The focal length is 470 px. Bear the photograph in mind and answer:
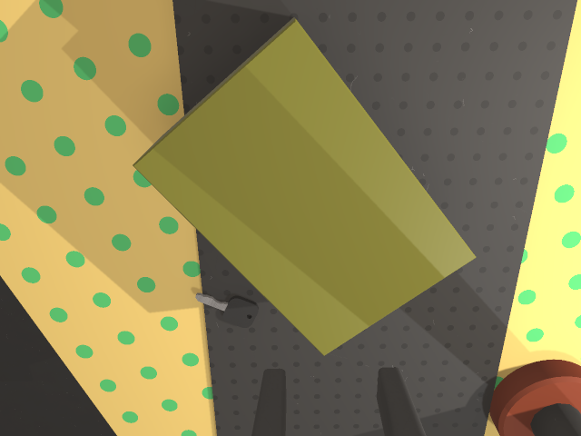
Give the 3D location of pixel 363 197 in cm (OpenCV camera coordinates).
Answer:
(3.9, -1.1, 25.2)

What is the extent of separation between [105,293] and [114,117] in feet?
0.450

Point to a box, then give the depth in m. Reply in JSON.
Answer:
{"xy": [304, 193], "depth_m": 0.251}

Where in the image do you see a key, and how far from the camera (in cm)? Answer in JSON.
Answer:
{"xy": [233, 309], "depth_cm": 35.7}

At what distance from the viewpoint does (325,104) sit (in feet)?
0.759

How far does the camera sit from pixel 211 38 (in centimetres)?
28.3

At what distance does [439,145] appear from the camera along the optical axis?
0.310m

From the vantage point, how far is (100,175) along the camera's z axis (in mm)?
320

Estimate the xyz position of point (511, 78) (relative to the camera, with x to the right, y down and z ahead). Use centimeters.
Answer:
(13.8, -8.7, 29.3)

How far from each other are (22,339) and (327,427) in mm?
1283

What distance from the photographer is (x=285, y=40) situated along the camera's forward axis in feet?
0.720

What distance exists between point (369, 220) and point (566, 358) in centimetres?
25.1

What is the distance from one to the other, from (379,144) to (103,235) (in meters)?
0.212

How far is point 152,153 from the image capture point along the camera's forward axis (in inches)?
9.49

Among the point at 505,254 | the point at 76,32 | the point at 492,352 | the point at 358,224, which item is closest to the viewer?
the point at 358,224

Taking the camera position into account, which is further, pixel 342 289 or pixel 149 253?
pixel 149 253

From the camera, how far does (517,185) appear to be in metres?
0.322

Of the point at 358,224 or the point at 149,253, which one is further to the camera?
the point at 149,253

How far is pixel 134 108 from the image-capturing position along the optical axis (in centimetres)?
30.2
